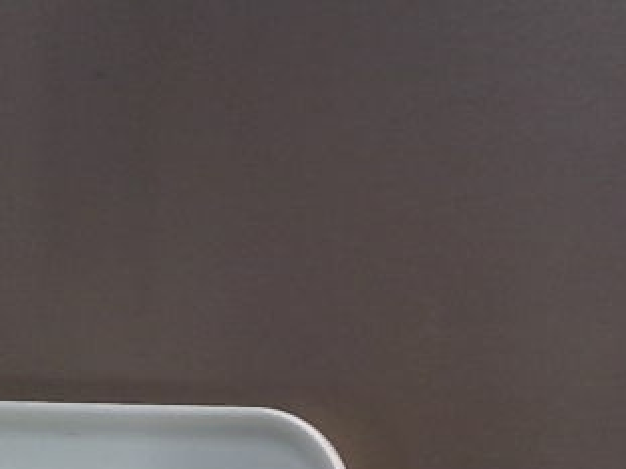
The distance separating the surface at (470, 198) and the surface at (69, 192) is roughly 151 mm.
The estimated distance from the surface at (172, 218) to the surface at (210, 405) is 71 mm.
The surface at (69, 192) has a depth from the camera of 357 mm.
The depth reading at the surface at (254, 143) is 346 mm.
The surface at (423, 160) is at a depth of 333 mm.
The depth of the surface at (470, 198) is 328 mm.
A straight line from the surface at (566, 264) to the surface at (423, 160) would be 61 mm long.
